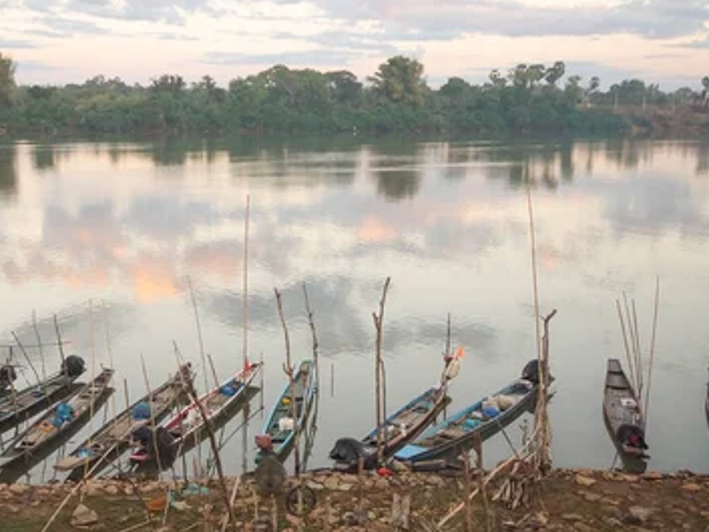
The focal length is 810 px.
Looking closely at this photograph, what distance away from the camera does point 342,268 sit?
21.3 m

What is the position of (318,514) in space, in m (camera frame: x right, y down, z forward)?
(-0.36, 2.42, 8.07)

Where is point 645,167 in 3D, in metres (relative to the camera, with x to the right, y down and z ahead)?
(17.32, -5.95, 50.30)

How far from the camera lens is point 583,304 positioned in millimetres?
18350

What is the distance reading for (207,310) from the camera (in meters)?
17.2

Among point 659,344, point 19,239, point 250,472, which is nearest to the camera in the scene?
point 250,472

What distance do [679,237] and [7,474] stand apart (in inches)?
874

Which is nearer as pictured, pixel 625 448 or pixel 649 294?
pixel 625 448

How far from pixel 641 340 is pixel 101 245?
15.1m

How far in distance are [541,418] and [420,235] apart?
1751 cm

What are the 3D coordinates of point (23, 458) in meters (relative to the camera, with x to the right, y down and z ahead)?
(-4.26, 2.48, 10.27)

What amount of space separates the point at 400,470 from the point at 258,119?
233 feet

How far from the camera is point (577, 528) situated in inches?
313

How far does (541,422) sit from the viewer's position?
9.01m

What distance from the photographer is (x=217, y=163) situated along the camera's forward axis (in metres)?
48.5

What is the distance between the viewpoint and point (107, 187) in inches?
1427

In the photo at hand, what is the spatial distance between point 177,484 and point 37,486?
153cm

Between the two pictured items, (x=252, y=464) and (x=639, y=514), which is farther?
(x=252, y=464)

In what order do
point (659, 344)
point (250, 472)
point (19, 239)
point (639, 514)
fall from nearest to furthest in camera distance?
point (639, 514), point (250, 472), point (659, 344), point (19, 239)

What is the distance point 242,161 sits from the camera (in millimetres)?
50003

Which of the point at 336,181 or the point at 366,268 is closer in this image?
the point at 366,268

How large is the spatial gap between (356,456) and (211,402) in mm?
2800

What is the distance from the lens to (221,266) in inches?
839
